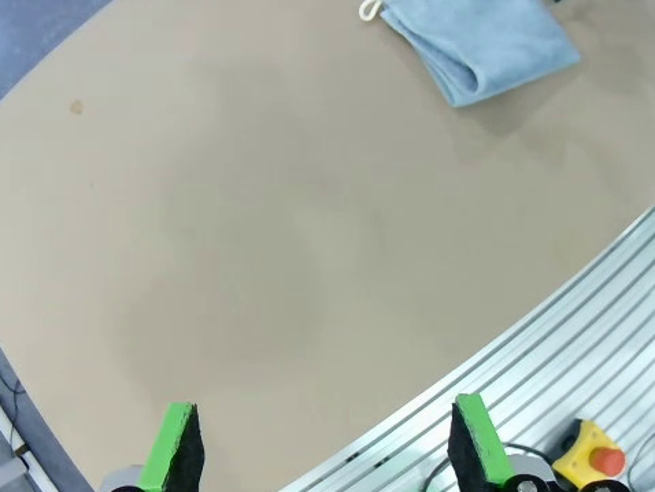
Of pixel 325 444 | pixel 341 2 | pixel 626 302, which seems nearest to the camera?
pixel 325 444

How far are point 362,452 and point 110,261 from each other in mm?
404

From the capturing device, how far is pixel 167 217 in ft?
1.698

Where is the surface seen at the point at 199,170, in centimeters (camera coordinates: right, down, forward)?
(-13.7, -8.2, 52.0)

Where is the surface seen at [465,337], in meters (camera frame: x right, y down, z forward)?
(0.143, 0.094, 0.496)

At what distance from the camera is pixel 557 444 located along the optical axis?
61.5 cm

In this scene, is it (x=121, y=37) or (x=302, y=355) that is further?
(x=121, y=37)

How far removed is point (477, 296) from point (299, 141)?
0.805ft

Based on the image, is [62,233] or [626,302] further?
[626,302]

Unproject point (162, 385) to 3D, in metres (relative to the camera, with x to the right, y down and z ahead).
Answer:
(-0.179, 0.149, 0.505)

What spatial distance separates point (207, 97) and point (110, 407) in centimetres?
36.3

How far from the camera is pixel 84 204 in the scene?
523 mm

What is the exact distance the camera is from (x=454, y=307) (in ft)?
1.636

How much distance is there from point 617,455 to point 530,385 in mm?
157

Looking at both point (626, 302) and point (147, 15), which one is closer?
point (147, 15)

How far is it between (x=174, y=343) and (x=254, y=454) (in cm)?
14.6

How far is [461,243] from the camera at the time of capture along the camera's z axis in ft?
1.649

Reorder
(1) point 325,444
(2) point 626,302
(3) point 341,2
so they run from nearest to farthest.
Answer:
(1) point 325,444
(3) point 341,2
(2) point 626,302

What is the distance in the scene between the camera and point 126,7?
0.540m

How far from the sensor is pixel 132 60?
53.3 cm

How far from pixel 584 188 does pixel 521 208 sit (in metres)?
0.082

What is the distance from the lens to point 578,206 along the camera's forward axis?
0.500 meters

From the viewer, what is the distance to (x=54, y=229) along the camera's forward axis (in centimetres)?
52.3
